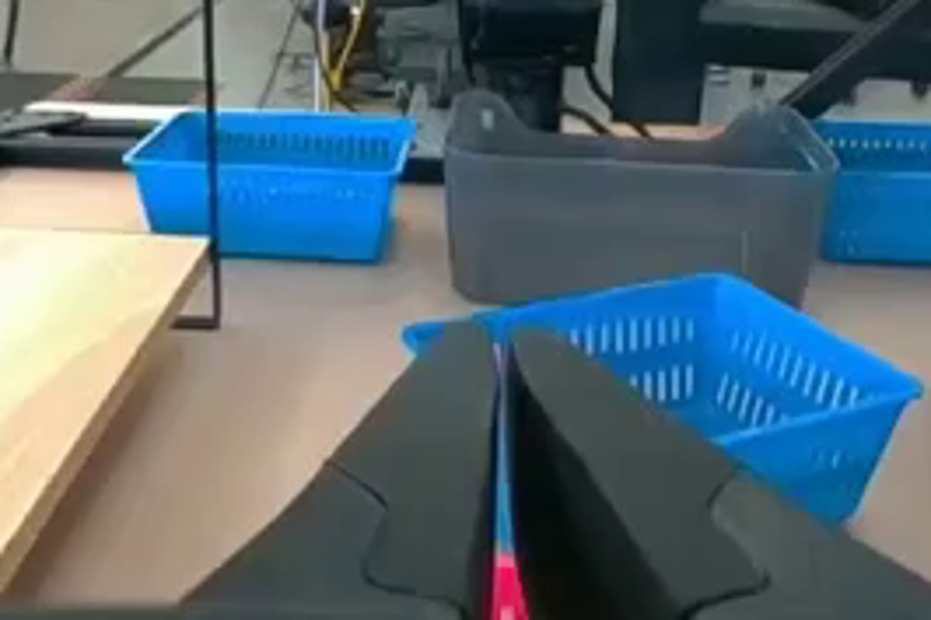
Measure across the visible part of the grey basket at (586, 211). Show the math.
True span ≈ 18.4 cm
Edge pixels: (446, 197), (827, 197)
Span in the image = 827 - 446 = 381 px
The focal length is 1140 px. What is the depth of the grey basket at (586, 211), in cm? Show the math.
Depth = focal length * true span / span in the image = 1140 * 18.4 / 381 = 55.1 cm
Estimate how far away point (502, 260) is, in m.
0.577
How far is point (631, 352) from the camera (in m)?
0.463
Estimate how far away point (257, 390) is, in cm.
47.2
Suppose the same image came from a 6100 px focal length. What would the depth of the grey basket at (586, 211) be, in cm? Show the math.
Depth = focal length * true span / span in the image = 6100 * 18.4 / 381 = 294.6 cm
